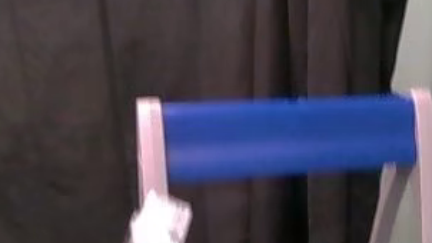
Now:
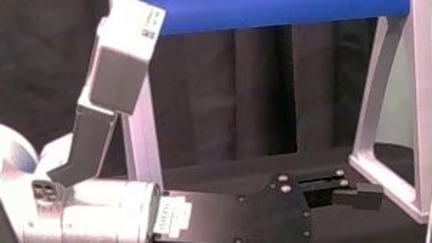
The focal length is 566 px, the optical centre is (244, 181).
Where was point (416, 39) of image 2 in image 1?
[423, 190]
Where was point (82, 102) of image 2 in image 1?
out of view
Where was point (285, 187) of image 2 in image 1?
out of view
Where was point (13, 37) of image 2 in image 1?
[42, 137]
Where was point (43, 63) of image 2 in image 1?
[68, 162]
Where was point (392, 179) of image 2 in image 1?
out of view
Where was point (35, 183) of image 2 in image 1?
out of view
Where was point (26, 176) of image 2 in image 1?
out of view
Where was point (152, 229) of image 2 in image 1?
out of view
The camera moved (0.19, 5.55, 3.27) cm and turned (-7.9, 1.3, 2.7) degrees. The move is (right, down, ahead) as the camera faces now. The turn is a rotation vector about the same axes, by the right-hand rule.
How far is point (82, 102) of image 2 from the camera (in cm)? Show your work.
In image 1: out of view, so can't triangulate
Estimated depth ≈ 26.7 cm
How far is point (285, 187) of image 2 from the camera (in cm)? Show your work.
In image 1: out of view, so can't triangulate
Estimated depth ≈ 36.7 cm
